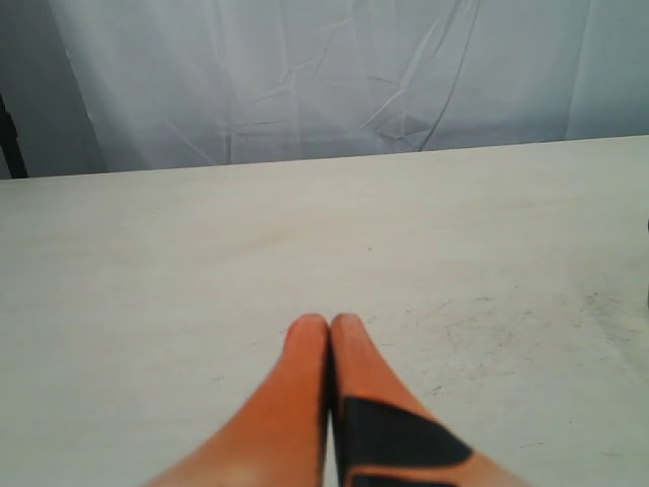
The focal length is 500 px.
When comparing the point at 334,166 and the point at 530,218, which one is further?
the point at 334,166

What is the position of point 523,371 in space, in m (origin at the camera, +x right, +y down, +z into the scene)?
(0.138, 0.103, 0.346)

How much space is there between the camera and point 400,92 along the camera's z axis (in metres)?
0.706

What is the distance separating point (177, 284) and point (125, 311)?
50mm

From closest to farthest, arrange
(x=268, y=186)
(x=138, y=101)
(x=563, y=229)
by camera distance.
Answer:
(x=563, y=229)
(x=268, y=186)
(x=138, y=101)

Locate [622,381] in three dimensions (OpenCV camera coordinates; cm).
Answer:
(19.8, 10.6, 33.4)

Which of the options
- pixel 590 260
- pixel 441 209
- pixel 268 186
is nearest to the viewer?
pixel 590 260

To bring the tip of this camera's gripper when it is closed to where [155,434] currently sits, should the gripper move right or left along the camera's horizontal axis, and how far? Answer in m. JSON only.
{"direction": "left", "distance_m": 0.108}

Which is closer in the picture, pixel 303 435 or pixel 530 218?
pixel 303 435

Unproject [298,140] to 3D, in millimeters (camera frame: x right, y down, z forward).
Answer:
(-36, -119, 738)

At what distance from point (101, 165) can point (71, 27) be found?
0.647 feet

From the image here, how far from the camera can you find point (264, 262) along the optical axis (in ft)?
1.569

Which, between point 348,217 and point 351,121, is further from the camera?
point 351,121

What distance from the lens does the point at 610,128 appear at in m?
0.745

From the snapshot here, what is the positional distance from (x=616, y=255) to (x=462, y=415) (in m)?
0.241

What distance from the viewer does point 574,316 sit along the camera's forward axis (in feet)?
1.280

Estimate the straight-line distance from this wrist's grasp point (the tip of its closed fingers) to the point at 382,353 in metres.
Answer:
0.259

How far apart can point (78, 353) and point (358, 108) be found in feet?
1.587

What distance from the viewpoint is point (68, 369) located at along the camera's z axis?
373 mm

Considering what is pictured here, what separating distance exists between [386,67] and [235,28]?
0.682ft

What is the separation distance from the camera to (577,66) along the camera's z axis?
2.284 ft

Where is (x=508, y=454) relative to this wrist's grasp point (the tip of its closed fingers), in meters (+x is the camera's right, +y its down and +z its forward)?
(0.107, 0.104, 0.175)

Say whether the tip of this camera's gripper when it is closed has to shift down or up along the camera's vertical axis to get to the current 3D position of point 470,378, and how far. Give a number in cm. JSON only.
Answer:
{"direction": "down", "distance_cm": 7.6}

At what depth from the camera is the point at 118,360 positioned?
1.238ft

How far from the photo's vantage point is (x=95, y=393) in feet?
1.156

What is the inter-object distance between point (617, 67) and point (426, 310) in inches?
20.54

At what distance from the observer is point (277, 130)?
73.0 centimetres
